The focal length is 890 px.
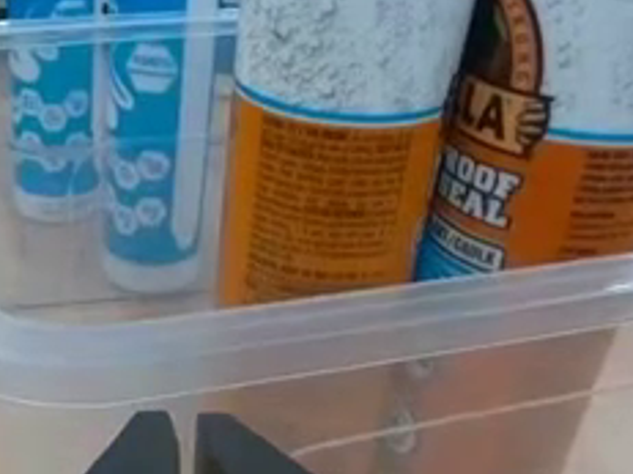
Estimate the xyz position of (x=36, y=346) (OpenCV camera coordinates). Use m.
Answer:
(-0.043, 0.017, 0.133)

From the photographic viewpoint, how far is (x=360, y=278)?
20.5 cm

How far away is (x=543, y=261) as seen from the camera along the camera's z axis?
0.20 meters

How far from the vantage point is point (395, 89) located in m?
0.18

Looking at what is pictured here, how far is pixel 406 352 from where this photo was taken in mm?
154

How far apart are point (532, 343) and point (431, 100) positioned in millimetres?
52

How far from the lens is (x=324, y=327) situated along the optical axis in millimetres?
150

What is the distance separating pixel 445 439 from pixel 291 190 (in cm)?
6.1

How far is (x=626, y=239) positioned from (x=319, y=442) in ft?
0.27

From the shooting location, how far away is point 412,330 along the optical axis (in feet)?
0.51

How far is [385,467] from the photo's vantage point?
18.7 centimetres

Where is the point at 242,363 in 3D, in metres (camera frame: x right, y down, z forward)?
(-0.012, 0.020, 0.143)

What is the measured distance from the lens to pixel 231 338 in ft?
0.47

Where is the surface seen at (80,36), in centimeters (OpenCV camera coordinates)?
(-7.7, -6.6, 28.8)

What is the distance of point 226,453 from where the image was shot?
0.09 metres

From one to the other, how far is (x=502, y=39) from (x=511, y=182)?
29mm
